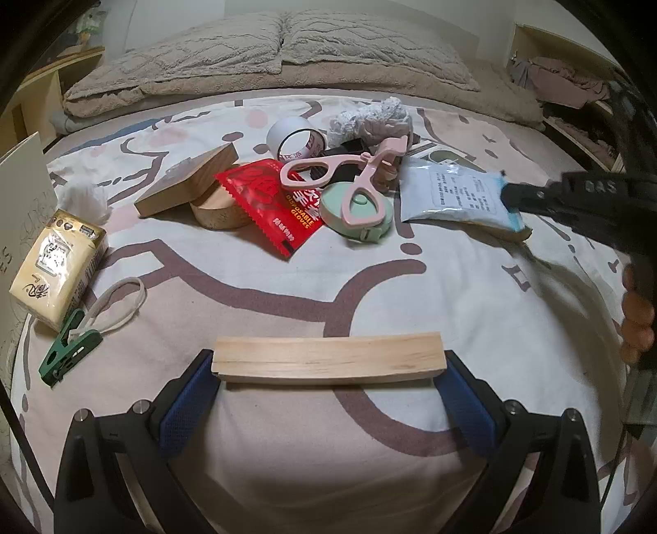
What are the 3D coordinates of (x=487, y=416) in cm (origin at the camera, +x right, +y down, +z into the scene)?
(5.1, 4.3, 6.0)

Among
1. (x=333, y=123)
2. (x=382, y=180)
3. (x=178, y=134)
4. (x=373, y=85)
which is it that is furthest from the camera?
(x=373, y=85)

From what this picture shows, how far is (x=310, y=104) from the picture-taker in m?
0.256

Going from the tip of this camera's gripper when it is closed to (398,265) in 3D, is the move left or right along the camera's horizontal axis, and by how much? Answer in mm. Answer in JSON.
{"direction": "right", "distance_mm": 38}

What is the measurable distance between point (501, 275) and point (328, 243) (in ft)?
0.370

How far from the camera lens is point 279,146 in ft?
0.493

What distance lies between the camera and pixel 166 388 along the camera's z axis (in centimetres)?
7.2

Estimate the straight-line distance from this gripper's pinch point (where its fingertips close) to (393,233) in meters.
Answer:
0.077

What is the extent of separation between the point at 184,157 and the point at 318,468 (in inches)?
10.22

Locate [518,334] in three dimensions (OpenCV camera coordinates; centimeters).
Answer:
(10.5, 2.9, 10.8)

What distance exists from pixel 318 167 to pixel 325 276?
7.7 cm

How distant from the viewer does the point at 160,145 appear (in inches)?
8.41

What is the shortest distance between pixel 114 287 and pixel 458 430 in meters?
0.184

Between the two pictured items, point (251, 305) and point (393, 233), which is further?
point (393, 233)

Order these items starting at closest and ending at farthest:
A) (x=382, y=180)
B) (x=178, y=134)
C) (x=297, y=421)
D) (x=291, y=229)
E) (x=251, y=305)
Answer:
1. (x=297, y=421)
2. (x=251, y=305)
3. (x=291, y=229)
4. (x=382, y=180)
5. (x=178, y=134)

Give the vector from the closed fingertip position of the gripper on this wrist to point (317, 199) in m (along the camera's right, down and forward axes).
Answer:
(-0.005, -0.084, 0.014)

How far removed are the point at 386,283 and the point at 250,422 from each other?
8.7 centimetres

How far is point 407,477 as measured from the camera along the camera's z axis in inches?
2.64

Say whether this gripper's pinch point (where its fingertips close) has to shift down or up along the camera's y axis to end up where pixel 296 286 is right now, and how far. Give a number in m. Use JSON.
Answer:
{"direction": "up", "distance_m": 0.033}

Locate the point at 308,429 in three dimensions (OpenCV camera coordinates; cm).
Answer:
(-0.6, 5.2, 7.8)

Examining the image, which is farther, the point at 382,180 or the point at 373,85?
the point at 373,85

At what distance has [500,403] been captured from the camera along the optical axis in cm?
6.4

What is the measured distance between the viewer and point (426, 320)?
0.110m

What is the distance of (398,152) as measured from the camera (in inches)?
5.80

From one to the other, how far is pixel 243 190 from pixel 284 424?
109mm

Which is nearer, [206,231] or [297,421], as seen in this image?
[297,421]

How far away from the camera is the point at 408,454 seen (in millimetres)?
72
